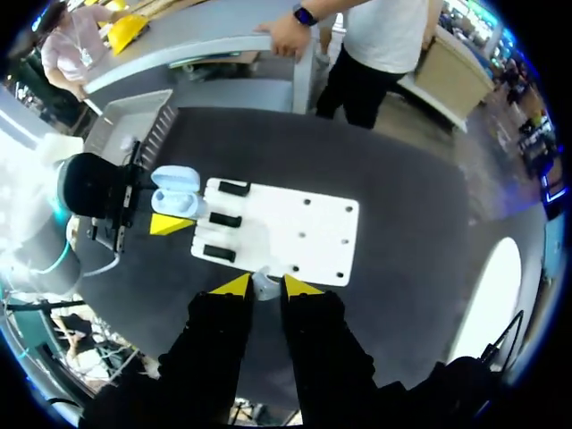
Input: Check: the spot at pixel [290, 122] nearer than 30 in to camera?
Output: Yes.
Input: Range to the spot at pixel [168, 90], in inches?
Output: 13.7
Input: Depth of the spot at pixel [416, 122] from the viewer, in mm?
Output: 987
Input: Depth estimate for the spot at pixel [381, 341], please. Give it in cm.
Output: 26.9
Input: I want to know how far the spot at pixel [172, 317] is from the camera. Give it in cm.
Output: 30.8
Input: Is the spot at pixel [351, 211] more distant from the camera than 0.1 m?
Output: Yes.
